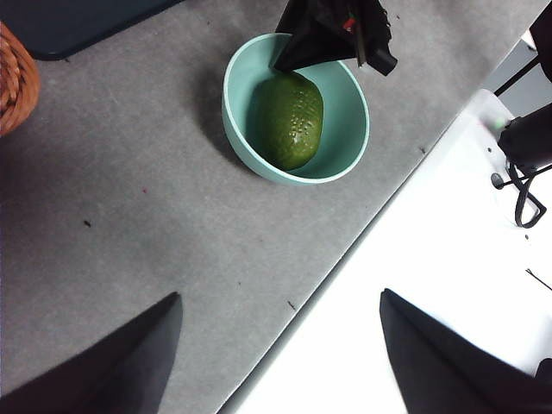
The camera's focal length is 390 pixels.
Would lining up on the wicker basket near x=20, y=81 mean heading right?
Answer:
No.
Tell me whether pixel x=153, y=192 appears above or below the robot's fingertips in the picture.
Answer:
Above.
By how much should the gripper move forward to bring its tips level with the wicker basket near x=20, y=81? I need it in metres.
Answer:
0.116
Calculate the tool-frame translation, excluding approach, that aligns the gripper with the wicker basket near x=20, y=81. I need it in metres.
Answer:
left: 0.142; up: 0.061
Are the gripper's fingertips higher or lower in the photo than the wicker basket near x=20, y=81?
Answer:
Lower.
